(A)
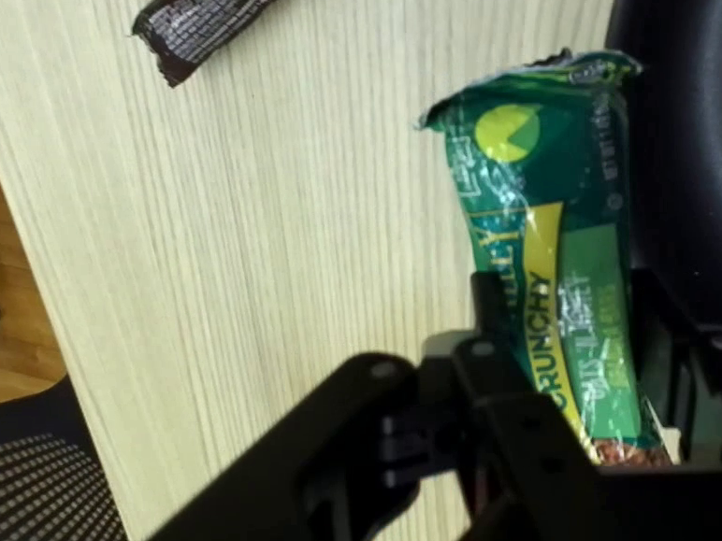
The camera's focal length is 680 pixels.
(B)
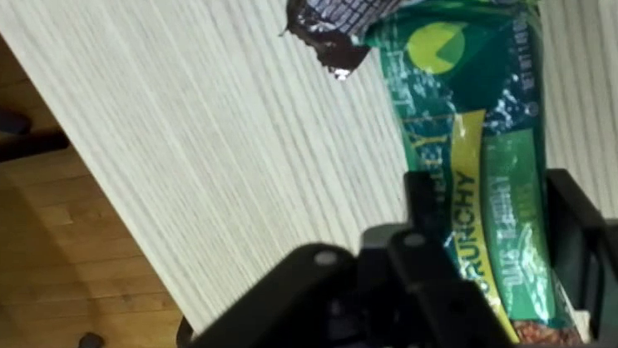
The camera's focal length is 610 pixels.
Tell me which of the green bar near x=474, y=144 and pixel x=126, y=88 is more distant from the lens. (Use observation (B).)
That's pixel x=126, y=88.
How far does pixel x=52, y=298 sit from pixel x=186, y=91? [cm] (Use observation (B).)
roughly 162 cm
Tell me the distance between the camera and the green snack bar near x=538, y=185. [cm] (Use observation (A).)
The camera is 14 cm from the green snack bar near x=538, y=185.
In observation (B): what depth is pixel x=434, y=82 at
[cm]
It's roughly 14 cm from the lens.
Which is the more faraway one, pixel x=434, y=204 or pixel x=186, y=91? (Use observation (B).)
Pixel x=186, y=91 is deeper.
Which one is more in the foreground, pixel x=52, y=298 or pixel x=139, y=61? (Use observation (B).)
Closer: pixel x=139, y=61
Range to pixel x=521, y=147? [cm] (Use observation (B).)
It's about 14 cm away.
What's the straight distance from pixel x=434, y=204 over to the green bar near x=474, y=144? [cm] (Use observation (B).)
Roughly 2 cm in a straight line.
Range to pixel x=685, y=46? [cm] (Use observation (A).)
It's about 22 cm away.
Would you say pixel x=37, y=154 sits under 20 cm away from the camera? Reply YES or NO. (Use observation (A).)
NO
